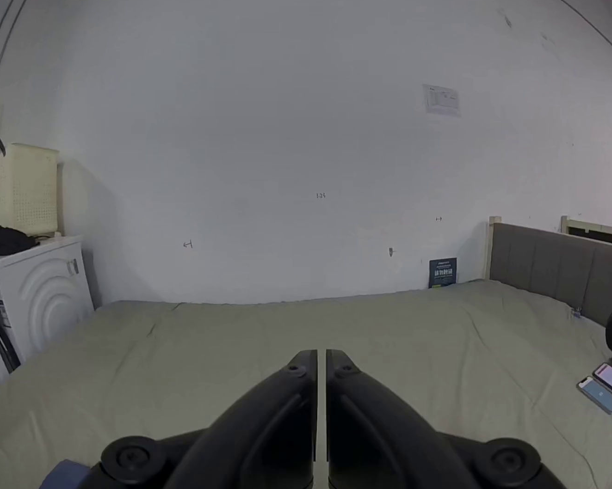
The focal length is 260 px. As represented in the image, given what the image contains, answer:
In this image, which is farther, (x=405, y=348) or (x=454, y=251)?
(x=454, y=251)

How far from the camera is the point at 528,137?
117.9 centimetres

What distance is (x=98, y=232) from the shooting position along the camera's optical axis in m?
1.149

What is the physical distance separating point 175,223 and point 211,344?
653 mm

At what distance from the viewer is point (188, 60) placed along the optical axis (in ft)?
3.396

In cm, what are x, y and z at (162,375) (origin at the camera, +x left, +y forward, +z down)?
(39.9, 60.2, 36.0)

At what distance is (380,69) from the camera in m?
1.098

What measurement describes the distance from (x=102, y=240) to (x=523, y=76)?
2781 millimetres

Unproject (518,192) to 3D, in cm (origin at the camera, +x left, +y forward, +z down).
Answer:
(-129.1, 123.5, -31.5)

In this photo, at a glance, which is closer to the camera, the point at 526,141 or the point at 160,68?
the point at 160,68

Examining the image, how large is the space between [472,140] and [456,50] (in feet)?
1.881

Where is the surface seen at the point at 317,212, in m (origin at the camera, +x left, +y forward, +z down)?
(-0.052, 1.197, -0.145)

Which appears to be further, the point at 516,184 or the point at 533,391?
the point at 516,184

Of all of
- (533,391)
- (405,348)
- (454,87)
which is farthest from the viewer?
(454,87)

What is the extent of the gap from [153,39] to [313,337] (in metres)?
1.675

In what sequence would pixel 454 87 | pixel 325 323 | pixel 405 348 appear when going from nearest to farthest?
pixel 405 348 < pixel 325 323 < pixel 454 87

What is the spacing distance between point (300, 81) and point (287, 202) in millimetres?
591

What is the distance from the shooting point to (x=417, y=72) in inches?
43.53

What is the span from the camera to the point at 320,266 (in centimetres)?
123.7

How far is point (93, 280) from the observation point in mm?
1187

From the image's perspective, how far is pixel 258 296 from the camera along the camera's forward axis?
1242 millimetres

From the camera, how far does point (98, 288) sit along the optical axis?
1.195 m

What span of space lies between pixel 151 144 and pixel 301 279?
1.001 metres
